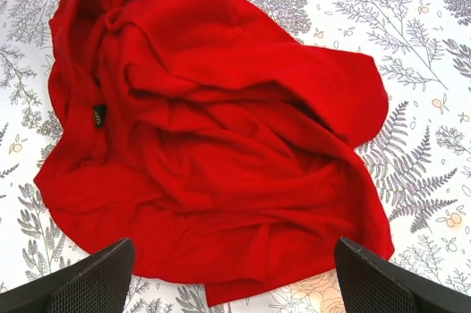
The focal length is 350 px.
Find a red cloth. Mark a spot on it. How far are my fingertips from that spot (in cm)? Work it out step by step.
Where the fingertips would meet: pixel (233, 246), depth ≈ 14.9 cm
Red cloth: pixel (221, 162), depth ≈ 25.7 cm
Ahead = object depth − fingertip depth = 25.7 − 14.9 = 10.8 cm
Right of the fingertips ≈ -1.0 cm
Down from the fingertips ≈ -4.8 cm
Straight-line distance = √(ahead² + right² + down²) = √(10.8² + (-1.0)² + (-4.8)²) = 11.9 cm
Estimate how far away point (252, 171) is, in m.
0.258
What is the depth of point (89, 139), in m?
0.249
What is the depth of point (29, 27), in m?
0.337
